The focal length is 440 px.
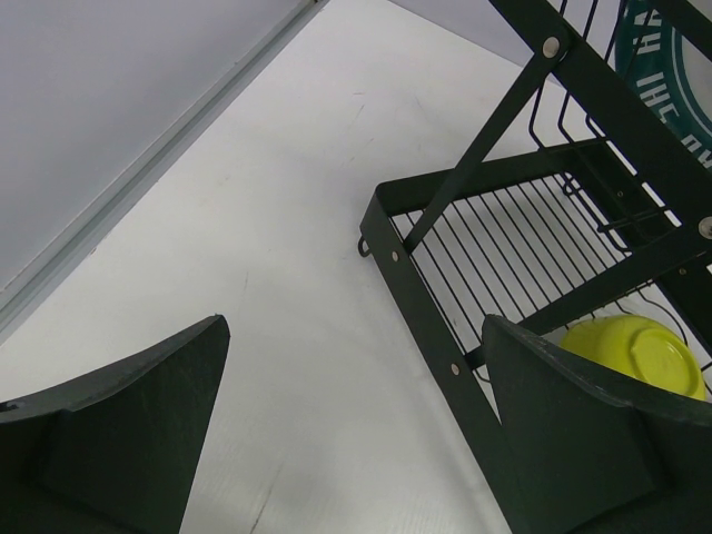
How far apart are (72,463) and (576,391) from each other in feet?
0.30

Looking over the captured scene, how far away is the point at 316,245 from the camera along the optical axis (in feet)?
1.30

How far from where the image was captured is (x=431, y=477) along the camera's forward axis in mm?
322

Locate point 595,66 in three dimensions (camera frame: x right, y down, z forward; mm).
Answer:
(93, -82, 169)

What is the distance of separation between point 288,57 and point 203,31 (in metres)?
0.10

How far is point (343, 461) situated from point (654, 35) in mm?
327

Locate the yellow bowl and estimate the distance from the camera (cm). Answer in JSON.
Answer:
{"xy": [636, 347], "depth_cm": 32.8}

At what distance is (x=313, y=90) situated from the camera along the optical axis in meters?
0.50

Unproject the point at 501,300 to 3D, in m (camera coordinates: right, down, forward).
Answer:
(0.133, 0.025, 0.406)

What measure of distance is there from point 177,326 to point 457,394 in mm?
216

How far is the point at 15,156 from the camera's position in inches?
12.38

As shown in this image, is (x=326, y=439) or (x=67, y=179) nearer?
(x=326, y=439)

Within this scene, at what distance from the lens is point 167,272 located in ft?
1.16

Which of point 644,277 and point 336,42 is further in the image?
point 336,42

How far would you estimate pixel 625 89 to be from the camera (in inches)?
6.39

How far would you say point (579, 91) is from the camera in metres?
0.18

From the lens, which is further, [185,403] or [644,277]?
[644,277]

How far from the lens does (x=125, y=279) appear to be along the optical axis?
1.121 feet
